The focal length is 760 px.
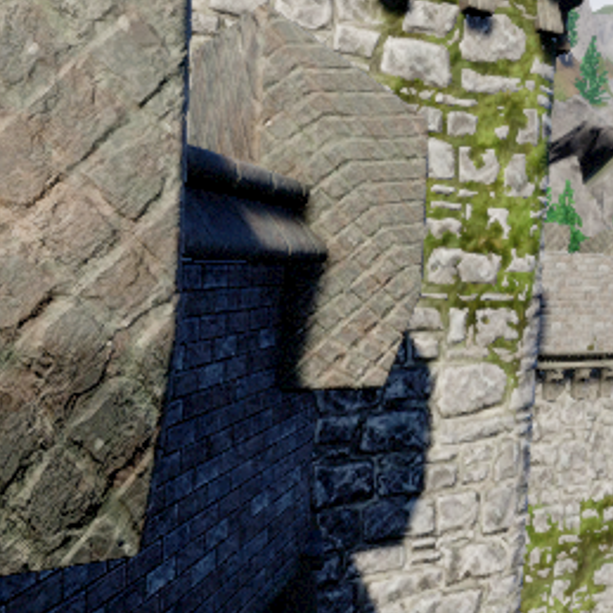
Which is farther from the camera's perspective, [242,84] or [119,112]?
[242,84]

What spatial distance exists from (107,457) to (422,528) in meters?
6.36

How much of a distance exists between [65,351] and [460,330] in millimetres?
6364

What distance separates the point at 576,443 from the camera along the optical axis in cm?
1983

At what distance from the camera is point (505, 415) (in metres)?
8.09

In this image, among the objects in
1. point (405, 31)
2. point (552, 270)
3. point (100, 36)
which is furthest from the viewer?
point (552, 270)

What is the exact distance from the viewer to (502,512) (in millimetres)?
8181

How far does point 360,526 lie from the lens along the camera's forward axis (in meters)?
7.42

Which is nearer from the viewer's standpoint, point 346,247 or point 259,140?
point 259,140

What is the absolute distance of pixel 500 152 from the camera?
777 cm

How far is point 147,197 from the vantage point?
1.78m

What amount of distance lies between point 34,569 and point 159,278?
0.82m

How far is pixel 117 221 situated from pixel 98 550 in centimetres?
88

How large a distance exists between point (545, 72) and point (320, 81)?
14.6 feet

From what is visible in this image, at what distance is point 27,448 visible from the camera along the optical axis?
1.82 m

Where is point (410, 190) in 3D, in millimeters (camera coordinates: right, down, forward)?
(699, -766, 4918)

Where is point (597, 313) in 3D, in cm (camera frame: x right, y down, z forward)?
(762, 17, 1910)

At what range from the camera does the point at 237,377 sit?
407 cm

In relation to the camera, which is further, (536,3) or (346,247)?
(536,3)

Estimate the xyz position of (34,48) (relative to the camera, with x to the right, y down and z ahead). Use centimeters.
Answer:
(-57, -55, 166)

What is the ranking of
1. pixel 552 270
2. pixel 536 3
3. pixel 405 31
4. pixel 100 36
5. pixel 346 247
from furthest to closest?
pixel 552 270 → pixel 536 3 → pixel 405 31 → pixel 346 247 → pixel 100 36

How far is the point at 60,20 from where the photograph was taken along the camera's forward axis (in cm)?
168

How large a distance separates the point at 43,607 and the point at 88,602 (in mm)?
273
